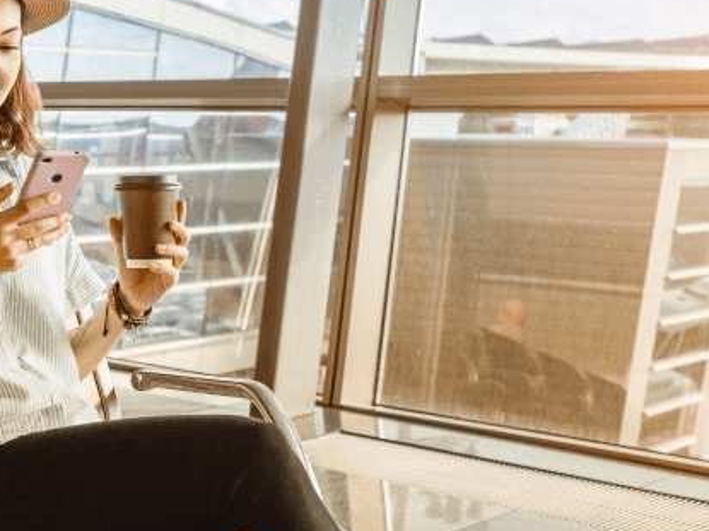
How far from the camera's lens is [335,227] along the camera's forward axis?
4237mm

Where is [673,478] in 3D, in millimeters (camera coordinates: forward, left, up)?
(3682, -969, -647)

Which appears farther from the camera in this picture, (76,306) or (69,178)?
(76,306)

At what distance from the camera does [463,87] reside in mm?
4021

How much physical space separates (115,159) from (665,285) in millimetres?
2388

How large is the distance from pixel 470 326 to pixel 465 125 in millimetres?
726

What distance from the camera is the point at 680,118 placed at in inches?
152

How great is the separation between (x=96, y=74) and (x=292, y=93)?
145 cm

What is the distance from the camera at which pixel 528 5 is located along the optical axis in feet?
13.7

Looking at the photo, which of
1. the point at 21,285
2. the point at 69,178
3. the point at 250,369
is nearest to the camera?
the point at 69,178

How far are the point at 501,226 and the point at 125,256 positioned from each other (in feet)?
8.98

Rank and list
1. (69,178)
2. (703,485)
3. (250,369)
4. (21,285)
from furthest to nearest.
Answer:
(250,369) → (703,485) → (21,285) → (69,178)

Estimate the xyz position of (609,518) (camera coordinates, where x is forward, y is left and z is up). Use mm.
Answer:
(3223, -676, -673)

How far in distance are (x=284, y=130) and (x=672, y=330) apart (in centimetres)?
145

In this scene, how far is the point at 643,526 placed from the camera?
10.3 feet

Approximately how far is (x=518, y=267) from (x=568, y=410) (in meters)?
0.51

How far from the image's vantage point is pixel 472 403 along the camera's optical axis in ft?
13.8

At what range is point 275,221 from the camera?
13.3 feet

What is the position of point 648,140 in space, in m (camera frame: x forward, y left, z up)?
(3.92, -0.97, 0.42)

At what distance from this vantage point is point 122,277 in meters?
1.70

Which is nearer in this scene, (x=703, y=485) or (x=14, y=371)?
(x=14, y=371)

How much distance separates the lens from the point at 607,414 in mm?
3978
